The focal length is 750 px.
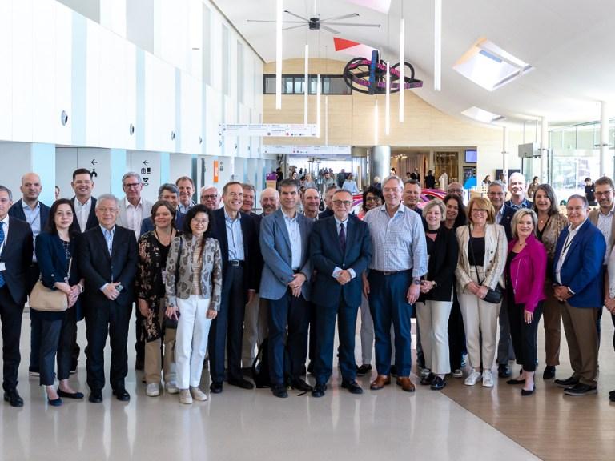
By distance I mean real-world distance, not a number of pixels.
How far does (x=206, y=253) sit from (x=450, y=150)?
101ft

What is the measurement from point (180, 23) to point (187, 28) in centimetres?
82

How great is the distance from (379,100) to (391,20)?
10.8 meters

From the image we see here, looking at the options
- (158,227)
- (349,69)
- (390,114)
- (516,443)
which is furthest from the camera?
(390,114)

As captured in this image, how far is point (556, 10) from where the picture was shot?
11.2m

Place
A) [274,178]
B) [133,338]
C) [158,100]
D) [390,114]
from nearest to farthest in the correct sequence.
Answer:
1. [133,338]
2. [158,100]
3. [274,178]
4. [390,114]

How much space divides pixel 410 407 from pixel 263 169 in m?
26.2

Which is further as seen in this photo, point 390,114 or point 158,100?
point 390,114

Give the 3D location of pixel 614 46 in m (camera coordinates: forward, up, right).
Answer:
(11.31, 2.83, 4.72)

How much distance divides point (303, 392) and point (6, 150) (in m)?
5.04

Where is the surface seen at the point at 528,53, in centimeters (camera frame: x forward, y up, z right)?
(1470, 353, 440)

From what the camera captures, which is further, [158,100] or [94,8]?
[158,100]

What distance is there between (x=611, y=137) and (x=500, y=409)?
649 inches

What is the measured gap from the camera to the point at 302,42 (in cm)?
2869

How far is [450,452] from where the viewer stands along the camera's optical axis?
4659 millimetres

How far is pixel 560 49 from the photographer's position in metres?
13.1

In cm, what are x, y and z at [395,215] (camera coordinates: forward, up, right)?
(606, 12, 71)

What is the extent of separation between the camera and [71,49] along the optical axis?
394 inches

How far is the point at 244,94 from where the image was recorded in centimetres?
2630

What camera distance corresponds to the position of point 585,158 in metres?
23.2

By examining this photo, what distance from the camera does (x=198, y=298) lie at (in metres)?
5.72

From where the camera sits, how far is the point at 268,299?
6106 millimetres
